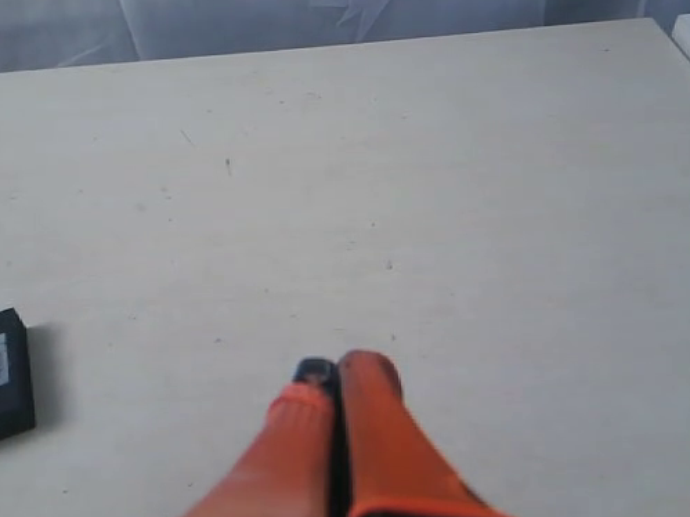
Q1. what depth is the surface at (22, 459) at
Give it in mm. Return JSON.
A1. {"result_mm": 404}

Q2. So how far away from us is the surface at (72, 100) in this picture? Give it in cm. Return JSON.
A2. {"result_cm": 65.6}

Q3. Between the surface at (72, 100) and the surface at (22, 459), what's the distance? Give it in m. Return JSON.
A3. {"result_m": 0.377}

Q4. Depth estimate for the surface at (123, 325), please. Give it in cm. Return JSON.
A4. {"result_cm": 46.5}

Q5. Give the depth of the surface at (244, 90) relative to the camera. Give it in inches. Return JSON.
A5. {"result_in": 25.8}

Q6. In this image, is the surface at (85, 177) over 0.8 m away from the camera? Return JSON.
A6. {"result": false}

